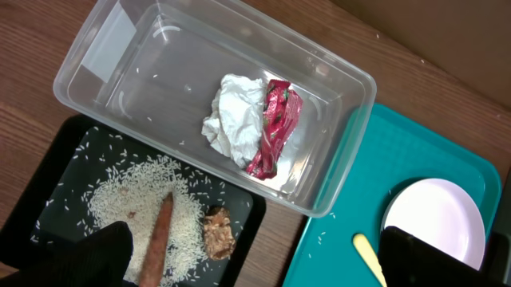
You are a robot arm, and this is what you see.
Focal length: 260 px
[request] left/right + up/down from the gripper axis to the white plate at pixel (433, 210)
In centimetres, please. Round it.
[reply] right: 29 and down: 21
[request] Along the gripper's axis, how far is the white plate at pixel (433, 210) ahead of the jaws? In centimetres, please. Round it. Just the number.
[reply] 26
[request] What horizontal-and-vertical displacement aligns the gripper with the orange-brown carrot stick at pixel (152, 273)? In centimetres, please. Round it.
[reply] left: 13 and down: 22
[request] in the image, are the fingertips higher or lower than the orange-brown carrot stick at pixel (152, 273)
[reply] higher
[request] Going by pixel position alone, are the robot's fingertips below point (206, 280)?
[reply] no
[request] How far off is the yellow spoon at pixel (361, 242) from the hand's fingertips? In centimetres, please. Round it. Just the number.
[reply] 36
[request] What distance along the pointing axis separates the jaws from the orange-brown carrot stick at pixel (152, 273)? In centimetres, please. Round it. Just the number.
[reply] 15
